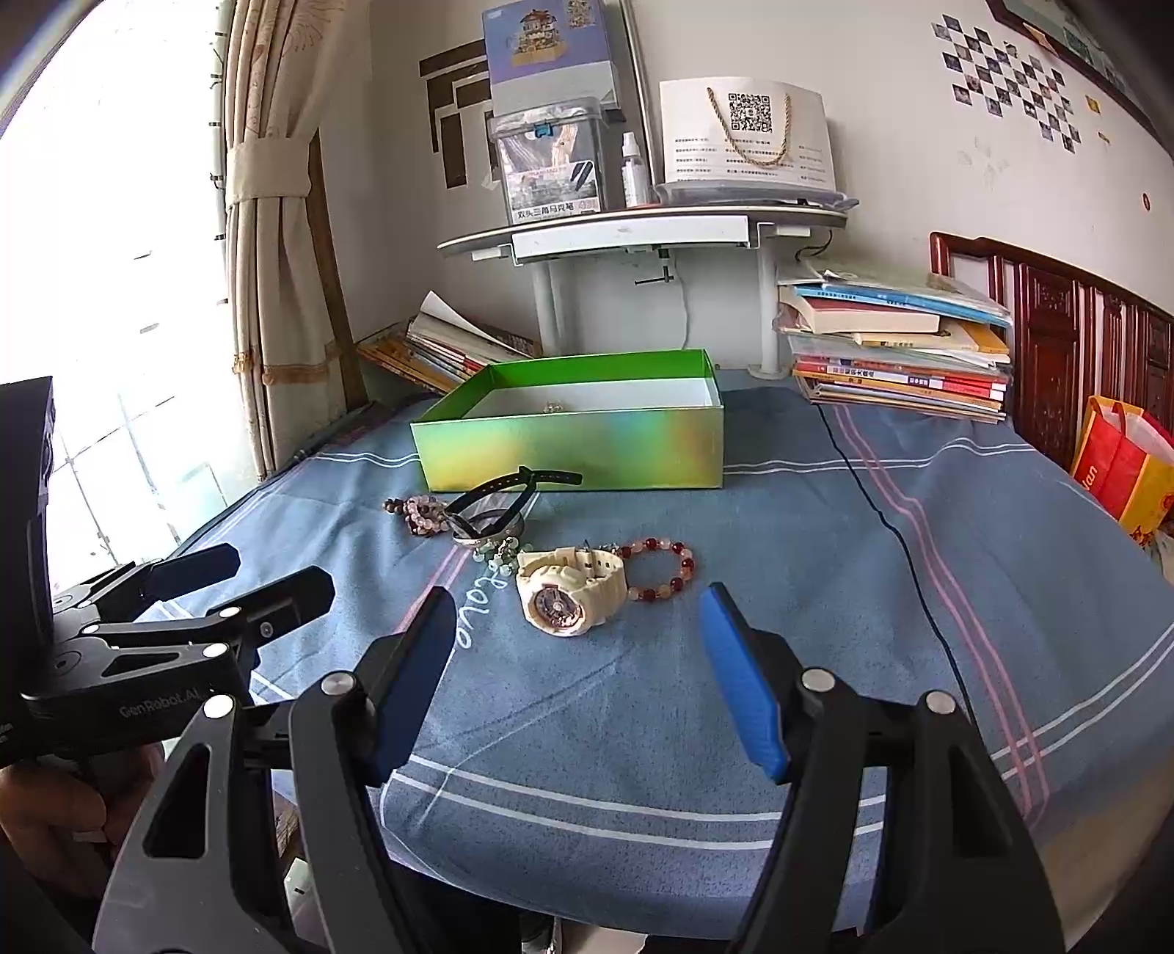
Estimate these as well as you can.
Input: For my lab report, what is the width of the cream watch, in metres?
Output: Looks like 0.059 m.
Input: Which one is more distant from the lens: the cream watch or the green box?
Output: The green box.
